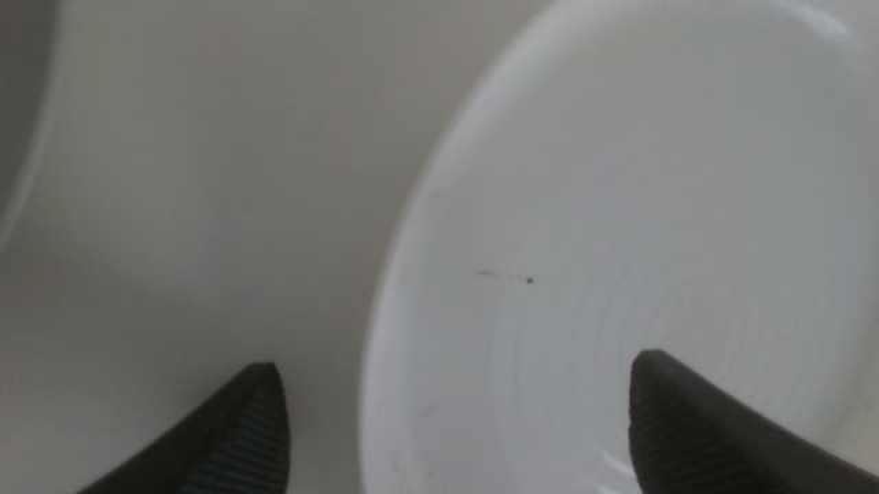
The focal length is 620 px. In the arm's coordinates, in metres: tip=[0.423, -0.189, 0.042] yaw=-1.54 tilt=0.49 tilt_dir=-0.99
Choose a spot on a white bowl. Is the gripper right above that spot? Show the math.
White bowl: pixel (659, 206)
Going straight down, the gripper lands at: (438, 379)
Gap right in the image ≈ 0.058 m
Gap up in the image ≈ 0.033 m
Image right, in the arm's axes = (cos(yaw), sin(yaw)) = (cos(-1.54), sin(-1.54)) = (0.031, -1.000)
Image up, in the arm's axes = (-sin(yaw), cos(yaw)) = (1.000, 0.031)
Move = gap right * image right + gap up * image up = 0.058 * (0.031, -1.000) + 0.033 * (1.000, 0.031) = (0.035, -0.057) m
Target = tip + move = (0.423, -0.189) + (0.035, -0.057) = (0.458, -0.246) m
Distance to move = sqrt(0.035^2 + (-0.057)^2) = 0.067 m
Lined up (within 0.02 m)? 0.067 >= 0.02, so no
